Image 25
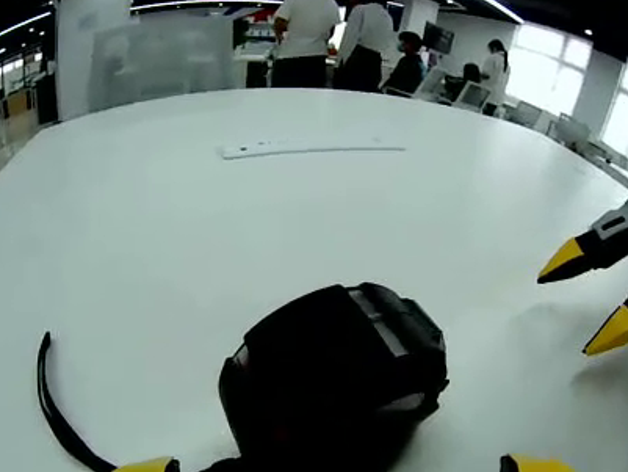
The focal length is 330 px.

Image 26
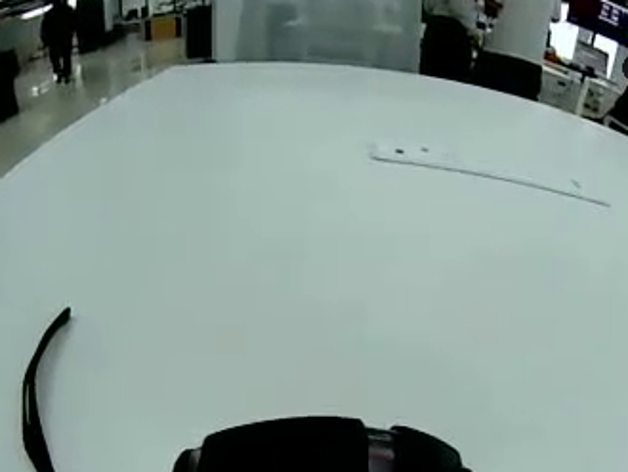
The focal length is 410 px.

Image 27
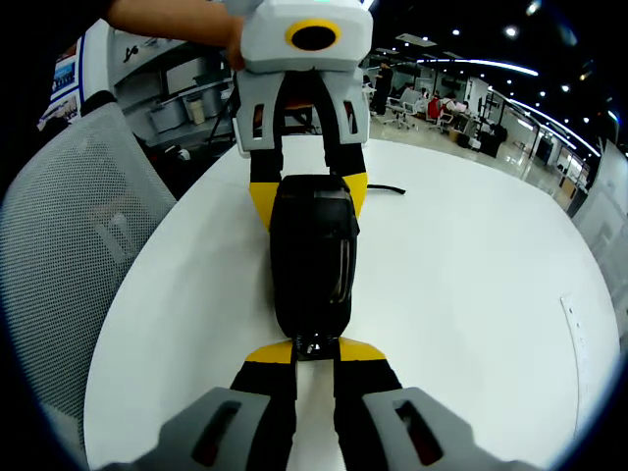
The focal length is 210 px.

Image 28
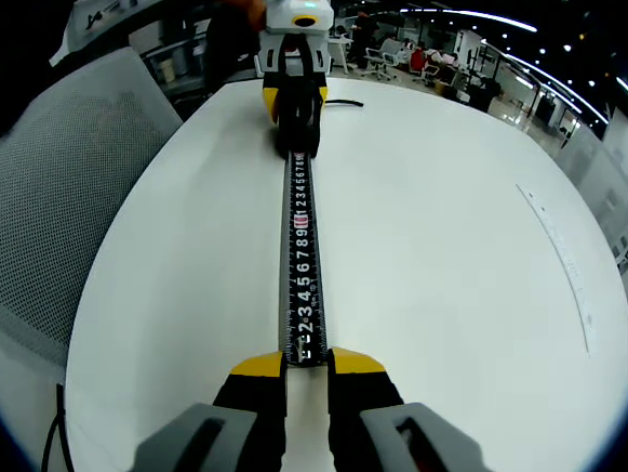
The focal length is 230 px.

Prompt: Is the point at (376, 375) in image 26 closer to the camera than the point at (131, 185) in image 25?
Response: yes

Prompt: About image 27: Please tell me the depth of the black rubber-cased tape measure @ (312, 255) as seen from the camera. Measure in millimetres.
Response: 98 millimeters

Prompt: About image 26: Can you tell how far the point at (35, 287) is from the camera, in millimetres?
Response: 229 millimeters

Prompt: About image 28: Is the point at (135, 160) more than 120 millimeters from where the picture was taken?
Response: yes

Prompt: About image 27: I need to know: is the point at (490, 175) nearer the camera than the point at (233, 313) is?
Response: no

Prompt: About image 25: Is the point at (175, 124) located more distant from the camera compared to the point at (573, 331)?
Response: yes

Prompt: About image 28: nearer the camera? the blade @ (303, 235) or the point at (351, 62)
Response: the blade @ (303, 235)

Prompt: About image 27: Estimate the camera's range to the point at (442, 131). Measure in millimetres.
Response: 3747 millimeters

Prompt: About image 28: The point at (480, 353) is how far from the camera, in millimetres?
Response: 123 millimeters

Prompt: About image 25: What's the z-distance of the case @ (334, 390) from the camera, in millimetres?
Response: 86 millimeters

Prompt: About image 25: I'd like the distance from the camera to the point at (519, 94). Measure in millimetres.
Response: 4822 millimeters

